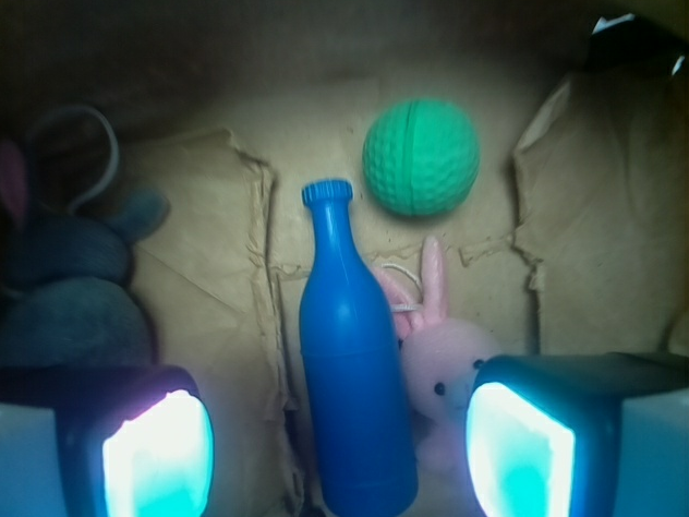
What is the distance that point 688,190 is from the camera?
0.465 ft

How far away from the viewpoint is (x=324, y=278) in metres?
0.123

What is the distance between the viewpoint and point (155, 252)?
0.137 meters

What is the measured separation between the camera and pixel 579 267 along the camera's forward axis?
0.506 feet

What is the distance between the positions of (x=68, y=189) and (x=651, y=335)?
0.814 feet

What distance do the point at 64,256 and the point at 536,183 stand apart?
0.592 ft

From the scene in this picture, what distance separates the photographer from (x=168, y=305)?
135 millimetres

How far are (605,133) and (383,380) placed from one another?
147 mm

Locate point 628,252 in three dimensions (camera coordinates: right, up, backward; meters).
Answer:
(0.125, 0.003, -0.154)

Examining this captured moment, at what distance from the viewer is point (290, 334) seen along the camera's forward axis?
13.8 cm

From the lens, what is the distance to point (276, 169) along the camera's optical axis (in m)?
0.147

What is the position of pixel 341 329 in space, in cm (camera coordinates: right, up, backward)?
(-0.1, -2.3, -11.6)

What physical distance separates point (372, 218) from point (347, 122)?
42mm

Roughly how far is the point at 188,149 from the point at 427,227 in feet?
0.340

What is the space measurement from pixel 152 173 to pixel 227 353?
78mm

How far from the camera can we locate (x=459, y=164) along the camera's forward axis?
0.414 feet

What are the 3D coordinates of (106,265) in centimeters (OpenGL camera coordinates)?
(-8.1, -0.2, -11.7)

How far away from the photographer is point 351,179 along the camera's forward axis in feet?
0.494
